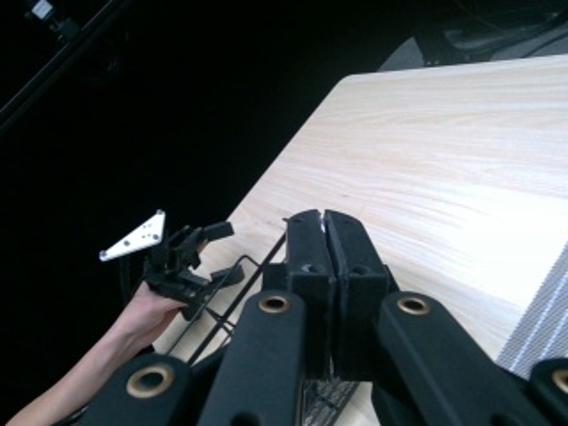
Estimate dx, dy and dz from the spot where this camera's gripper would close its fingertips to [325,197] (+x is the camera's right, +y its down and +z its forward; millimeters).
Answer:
(53, -28, 450)

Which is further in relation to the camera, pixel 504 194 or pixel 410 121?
pixel 410 121

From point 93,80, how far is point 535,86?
1003mm

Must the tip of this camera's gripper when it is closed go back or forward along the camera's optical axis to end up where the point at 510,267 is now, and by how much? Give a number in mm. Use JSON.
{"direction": "forward", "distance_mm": 227}

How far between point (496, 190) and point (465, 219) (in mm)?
42

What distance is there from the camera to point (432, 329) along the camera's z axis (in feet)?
0.206

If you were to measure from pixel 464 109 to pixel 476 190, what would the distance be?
5.77 inches

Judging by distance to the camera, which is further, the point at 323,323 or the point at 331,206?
the point at 331,206

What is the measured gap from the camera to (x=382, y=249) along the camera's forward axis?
44.0 cm

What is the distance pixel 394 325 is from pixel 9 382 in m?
1.355

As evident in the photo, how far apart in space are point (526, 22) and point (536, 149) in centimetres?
147.4

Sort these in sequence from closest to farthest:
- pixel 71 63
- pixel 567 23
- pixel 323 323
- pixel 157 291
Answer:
pixel 323 323, pixel 157 291, pixel 71 63, pixel 567 23

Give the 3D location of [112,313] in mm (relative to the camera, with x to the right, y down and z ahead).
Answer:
(-532, 311, 1191)

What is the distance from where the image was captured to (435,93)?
1.828ft

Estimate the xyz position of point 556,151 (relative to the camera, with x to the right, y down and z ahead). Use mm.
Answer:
(270, -61, 381)

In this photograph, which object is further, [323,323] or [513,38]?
[513,38]

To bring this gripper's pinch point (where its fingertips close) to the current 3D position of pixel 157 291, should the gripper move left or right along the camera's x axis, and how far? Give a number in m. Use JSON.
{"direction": "left", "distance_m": 0.169}

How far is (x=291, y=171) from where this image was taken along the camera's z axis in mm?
668

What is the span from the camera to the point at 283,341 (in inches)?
2.38

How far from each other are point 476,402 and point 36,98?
1.103m

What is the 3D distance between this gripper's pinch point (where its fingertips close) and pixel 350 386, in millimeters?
263

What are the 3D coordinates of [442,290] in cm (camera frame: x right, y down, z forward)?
(15.0, 7.3, 36.5)

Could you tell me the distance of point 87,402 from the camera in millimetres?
492

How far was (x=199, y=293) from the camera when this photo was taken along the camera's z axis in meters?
0.460

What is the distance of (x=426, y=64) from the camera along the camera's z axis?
5.392 ft

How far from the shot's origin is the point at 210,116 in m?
1.230

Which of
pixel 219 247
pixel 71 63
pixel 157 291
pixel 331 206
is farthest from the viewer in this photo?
pixel 71 63
